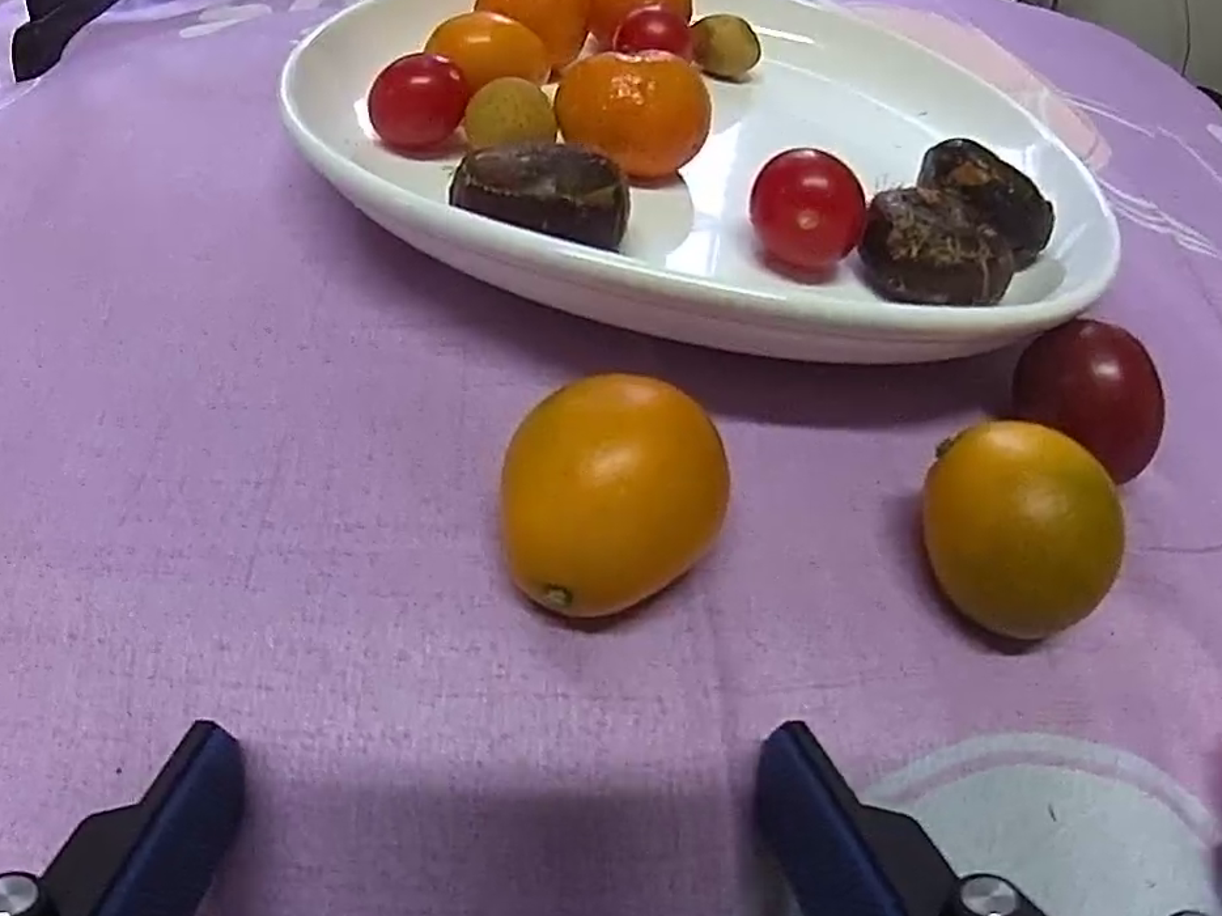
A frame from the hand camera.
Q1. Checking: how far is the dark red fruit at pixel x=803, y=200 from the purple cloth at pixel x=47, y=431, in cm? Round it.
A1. 18

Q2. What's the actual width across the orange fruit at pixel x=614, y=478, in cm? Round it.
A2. 4

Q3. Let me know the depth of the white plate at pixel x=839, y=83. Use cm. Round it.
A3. 26

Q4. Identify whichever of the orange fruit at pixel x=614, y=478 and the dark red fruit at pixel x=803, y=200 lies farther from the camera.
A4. dark red fruit

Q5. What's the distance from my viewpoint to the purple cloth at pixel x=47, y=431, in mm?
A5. 156

